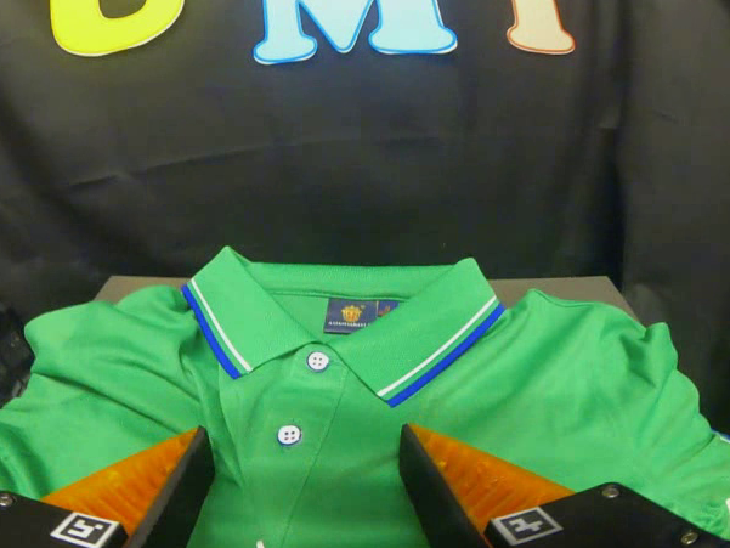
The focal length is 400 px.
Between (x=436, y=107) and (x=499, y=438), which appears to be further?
(x=436, y=107)

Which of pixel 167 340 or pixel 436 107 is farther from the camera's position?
pixel 436 107

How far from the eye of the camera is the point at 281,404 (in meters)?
0.17

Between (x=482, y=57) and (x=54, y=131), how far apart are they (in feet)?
2.70

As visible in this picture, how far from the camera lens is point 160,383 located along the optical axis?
0.17 m

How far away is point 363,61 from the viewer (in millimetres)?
598

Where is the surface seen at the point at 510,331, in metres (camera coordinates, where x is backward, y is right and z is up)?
(-0.200, 0.078, -0.034)

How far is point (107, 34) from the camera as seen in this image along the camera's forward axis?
48.5 cm

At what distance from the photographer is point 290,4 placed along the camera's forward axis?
1.735 ft

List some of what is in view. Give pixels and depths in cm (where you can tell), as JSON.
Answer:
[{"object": "green polo shirt", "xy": [363, 399], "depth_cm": 17.0}, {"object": "desk", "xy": [570, 286]}]

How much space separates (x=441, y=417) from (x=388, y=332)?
0.181 feet

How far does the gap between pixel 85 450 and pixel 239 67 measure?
0.70m

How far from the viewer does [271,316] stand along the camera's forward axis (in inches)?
8.05

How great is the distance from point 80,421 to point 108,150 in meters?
0.68

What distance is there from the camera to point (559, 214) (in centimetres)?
77.7

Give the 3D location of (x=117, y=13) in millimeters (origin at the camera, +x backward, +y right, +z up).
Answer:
(-469, -434, 558)

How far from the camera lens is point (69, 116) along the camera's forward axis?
543 mm

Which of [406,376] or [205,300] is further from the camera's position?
[205,300]
